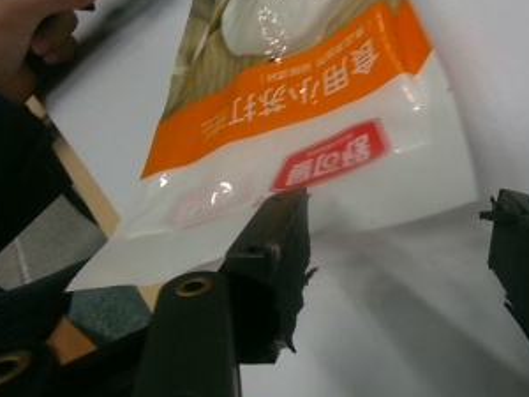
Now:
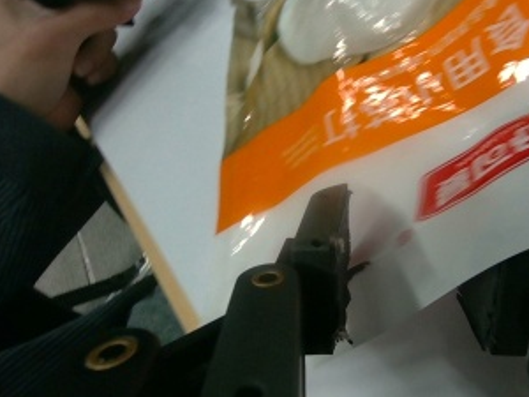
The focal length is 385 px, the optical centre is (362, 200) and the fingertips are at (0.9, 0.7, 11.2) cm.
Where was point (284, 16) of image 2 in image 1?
[228, 9]
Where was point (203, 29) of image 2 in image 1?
[163, 18]
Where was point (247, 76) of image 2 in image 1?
[194, 53]
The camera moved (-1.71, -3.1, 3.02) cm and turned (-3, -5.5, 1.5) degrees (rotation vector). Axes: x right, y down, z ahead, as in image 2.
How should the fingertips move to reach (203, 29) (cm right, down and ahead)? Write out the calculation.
Same point in image 1: (163, 18)
Lens distortion: small
Without the rotation = (163, 18) rotated by (3, 5.5, -1.5) degrees = (199, 6)
Shift in y = 6 - 29 = -23 px
Pixels from centre = 6 - 200 = -194 px
Depth = (focal length * move down - pixels from centre * move ahead) / shift = (385 * (-3.1) - (-194) * 3.02) / (-23) = (-1193.5 - (-585.88)) / (-23) = -607.62 / (-23) = 26.4 cm
Right of the camera: about -11.0 cm
Down from the camera: about -11.8 cm
Offset = (right, down, depth) - fingertips = (-11.0, -11.8, 26.4) - (0.9, 0.7, 11.2) = (-11.9, -12.5, 15.2) cm
Would closing now pinch that exact spot? no
